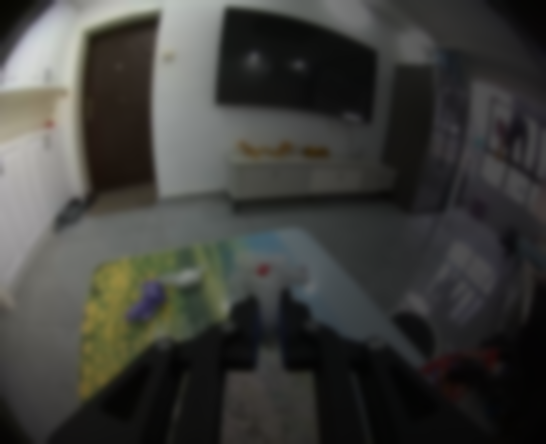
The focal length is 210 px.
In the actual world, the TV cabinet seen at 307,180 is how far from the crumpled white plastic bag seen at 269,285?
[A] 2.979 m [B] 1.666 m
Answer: [B] 1.666 m
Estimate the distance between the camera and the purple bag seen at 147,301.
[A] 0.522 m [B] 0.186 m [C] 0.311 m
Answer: [C] 0.311 m
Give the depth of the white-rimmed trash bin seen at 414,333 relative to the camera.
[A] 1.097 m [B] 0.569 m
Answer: [B] 0.569 m
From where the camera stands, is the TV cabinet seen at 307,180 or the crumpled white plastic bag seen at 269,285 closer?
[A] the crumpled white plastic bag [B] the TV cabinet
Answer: [A] the crumpled white plastic bag
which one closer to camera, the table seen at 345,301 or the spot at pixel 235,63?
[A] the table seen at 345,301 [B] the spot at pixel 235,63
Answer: [A] the table seen at 345,301
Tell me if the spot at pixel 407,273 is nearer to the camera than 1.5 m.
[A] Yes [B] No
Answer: [A] Yes
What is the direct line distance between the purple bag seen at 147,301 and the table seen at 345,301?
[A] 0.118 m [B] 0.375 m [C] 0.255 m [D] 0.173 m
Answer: [B] 0.375 m
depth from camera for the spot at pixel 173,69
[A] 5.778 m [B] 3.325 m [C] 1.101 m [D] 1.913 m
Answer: [C] 1.101 m
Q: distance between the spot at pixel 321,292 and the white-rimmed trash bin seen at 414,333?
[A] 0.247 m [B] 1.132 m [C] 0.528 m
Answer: [C] 0.528 m
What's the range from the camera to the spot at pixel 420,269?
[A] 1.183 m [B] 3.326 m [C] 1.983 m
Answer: [A] 1.183 m
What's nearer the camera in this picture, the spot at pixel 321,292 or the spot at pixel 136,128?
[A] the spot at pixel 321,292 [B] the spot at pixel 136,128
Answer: [A] the spot at pixel 321,292
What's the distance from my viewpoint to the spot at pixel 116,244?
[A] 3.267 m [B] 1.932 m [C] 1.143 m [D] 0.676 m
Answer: [C] 1.143 m
